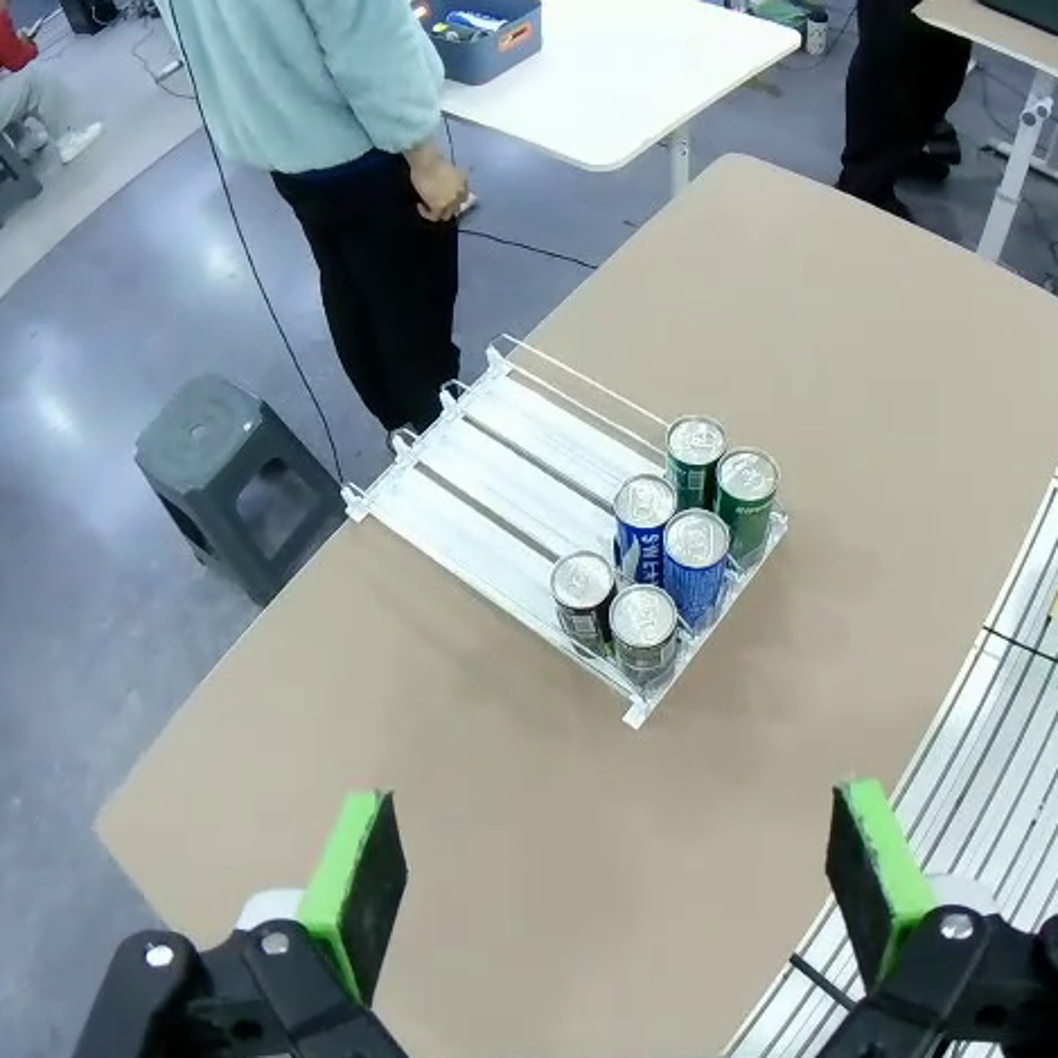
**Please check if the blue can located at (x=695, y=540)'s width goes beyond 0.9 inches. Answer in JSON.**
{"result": true}

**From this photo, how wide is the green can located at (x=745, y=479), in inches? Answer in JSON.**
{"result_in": 1.8}

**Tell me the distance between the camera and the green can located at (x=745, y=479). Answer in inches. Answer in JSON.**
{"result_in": 25.7}

